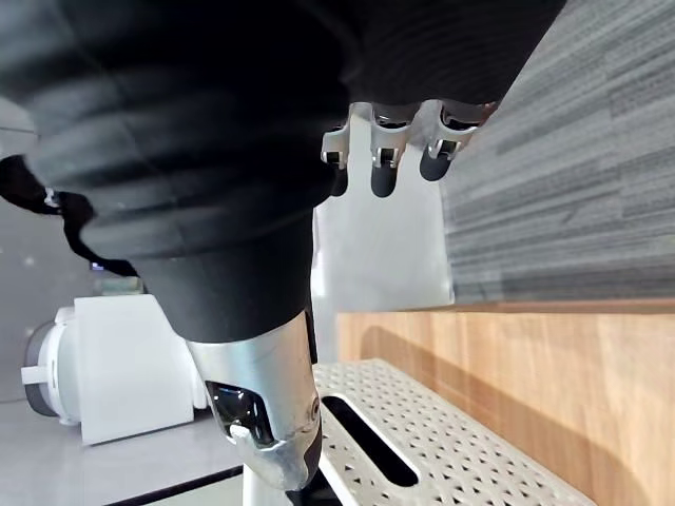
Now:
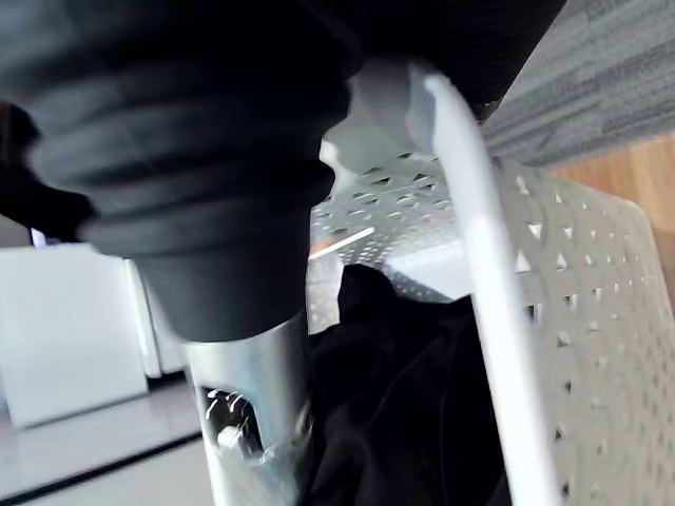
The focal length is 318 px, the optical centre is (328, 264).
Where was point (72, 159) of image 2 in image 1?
on the gripper
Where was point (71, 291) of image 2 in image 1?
[140, 328]
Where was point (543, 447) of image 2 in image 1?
out of view
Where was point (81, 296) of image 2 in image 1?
[148, 333]
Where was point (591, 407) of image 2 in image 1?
out of view
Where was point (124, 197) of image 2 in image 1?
on the gripper
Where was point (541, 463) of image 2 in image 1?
out of view
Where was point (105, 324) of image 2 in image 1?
[164, 358]
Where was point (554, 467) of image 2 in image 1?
out of view
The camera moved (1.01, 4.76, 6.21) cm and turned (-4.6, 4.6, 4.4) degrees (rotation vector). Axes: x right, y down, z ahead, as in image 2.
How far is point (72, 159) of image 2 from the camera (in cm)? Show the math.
Same point in image 1: it moves with the camera, so can't triangulate
Depth by eye: about 4.3 cm
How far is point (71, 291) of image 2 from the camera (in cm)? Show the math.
Same point in image 1: (140, 328)
Lens distortion: small
Corrected for the turn = (140, 328) rotated by (4.6, -4.6, -4.4) degrees = (112, 320)
Parallax in x = 112 - 71 = 41 px
Pixels from centre = 112 - 328 = -216 px
Depth = (focal length * move right - pixels from centre * move ahead) / parallax = (318 * 1.01 - (-216) * 6.21) / 41 = (321.18 - (-1341.36)) / 41 = 1662.54 / 41 = 40.5 cm
